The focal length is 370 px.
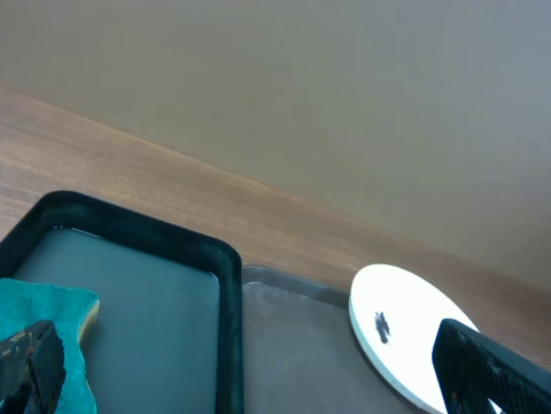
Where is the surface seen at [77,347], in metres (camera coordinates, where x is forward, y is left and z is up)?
(0.218, 0.121, -0.086)

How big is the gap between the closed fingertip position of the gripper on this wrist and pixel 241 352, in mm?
210

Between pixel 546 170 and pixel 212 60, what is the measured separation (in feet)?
1.934

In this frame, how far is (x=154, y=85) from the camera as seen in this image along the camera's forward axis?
0.543 meters

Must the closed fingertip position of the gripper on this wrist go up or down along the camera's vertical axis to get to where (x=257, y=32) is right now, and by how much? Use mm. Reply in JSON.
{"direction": "up", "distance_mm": 277}

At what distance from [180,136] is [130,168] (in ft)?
0.408

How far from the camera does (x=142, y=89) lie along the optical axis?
545mm

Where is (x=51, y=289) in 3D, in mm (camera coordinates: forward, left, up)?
(242, 153, -56)

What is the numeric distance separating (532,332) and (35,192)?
0.732m

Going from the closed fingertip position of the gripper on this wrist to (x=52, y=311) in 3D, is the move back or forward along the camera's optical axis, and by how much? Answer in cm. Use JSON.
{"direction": "forward", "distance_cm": 13.5}

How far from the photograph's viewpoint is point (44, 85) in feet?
1.737

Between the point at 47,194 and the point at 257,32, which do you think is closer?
the point at 47,194

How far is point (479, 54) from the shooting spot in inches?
22.05

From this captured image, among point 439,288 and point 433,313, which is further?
point 439,288

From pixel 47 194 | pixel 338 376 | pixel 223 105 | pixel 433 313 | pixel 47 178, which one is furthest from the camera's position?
pixel 223 105

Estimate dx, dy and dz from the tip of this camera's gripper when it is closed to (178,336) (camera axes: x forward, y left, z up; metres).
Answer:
(0.202, 0.071, -0.071)

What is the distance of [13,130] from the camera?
436 millimetres

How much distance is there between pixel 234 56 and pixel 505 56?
395 millimetres

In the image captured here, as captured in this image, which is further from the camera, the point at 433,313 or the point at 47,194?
the point at 433,313

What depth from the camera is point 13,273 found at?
0.268m

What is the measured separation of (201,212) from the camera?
0.474m

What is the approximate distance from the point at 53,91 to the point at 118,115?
0.327ft

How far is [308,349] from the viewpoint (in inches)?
14.00

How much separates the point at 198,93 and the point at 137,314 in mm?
367

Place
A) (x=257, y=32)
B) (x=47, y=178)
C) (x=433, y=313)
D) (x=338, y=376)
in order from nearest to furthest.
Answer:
(x=338, y=376)
(x=47, y=178)
(x=433, y=313)
(x=257, y=32)

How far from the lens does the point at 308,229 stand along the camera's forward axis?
568mm

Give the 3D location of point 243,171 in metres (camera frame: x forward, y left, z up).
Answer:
(0.625, 0.054, 0.059)
